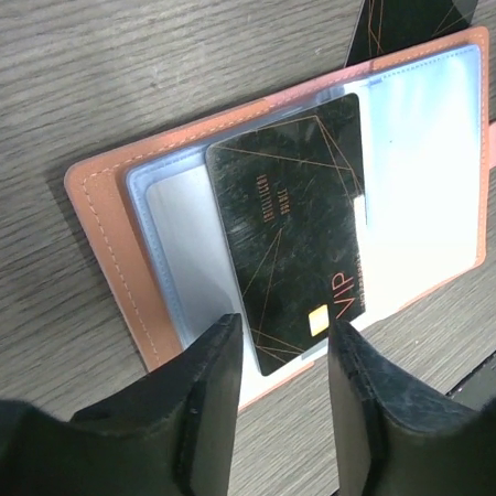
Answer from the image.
[request] Placing a thin print of this photo face down on a lightbox and looking down through the paper, which side would the salmon-tan folding leather-look wallet appear on: left or right?
[reply] Right.
[request] To blur out the salmon-tan folding leather-look wallet for privacy, which half of the image should I blur, left or right?
[reply] Left.
